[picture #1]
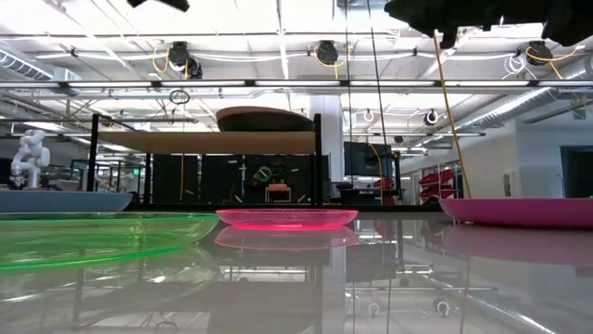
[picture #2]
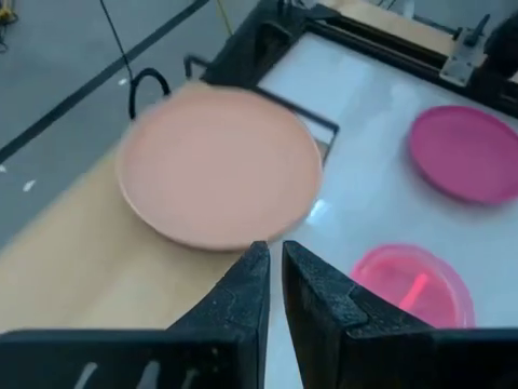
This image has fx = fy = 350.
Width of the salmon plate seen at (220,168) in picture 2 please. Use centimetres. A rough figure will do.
22 cm
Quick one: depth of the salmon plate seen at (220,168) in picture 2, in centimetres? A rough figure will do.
38 cm
